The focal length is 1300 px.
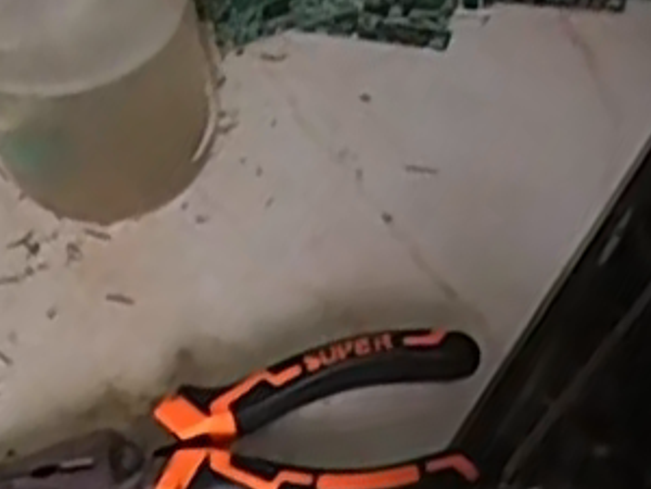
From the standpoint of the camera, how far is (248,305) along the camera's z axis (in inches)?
15.98

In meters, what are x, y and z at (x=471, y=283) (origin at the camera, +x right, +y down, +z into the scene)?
(0.045, 0.012, 0.402)

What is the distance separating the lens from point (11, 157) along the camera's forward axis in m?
0.41

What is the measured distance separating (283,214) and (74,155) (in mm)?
69

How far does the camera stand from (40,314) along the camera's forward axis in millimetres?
409

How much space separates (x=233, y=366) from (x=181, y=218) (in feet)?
0.20

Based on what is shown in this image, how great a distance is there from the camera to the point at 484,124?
0.44 m

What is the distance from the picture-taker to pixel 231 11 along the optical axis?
478 millimetres

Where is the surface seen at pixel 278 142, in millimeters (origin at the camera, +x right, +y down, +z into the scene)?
(-16, -35, 444)

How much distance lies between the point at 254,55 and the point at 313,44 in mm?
21

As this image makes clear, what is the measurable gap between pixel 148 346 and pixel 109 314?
19 mm

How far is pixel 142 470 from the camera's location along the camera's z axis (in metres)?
0.36

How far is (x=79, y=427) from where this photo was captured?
0.39m

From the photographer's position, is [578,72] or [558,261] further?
[578,72]

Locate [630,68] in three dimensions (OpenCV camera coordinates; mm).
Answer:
(106, -61, 450)

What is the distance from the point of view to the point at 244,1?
1.568 ft

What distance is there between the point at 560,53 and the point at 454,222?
82mm

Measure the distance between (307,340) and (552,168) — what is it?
103 mm

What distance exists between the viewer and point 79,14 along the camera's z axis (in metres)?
0.37
